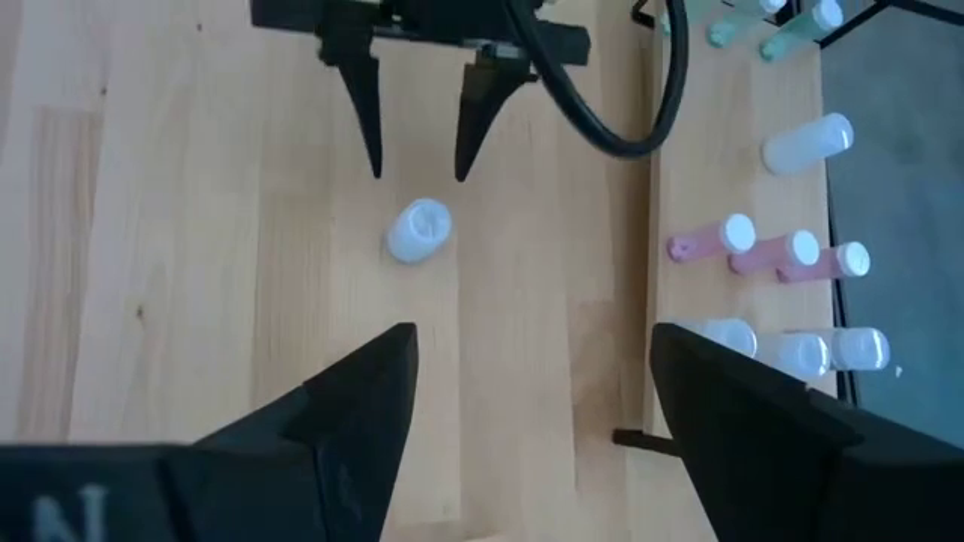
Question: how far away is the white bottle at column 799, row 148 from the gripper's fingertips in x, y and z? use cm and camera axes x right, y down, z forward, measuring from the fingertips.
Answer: 26.0, -12.1, 30.5

